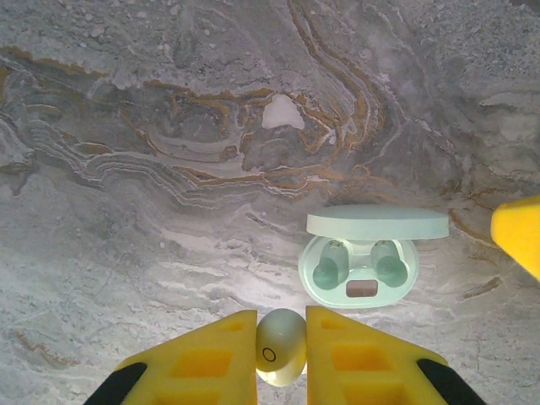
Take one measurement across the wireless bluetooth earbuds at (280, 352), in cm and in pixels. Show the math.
True size ≈ 2.0 cm
Endpoints: (280, 309), (280, 386)
Apparent size = 386 - 309 = 77 px
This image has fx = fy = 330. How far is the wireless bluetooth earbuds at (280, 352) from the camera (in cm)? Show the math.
Distance from the camera = focal length · true size / apparent size = 330 · 2.0 / 77 = 8.6 cm
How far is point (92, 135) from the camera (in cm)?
16.0
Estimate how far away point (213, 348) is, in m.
0.07
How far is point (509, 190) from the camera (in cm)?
18.4
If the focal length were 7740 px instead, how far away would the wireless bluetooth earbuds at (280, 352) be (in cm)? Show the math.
Distance from the camera = focal length · true size / apparent size = 7740 · 2.0 / 77 = 201.0 cm
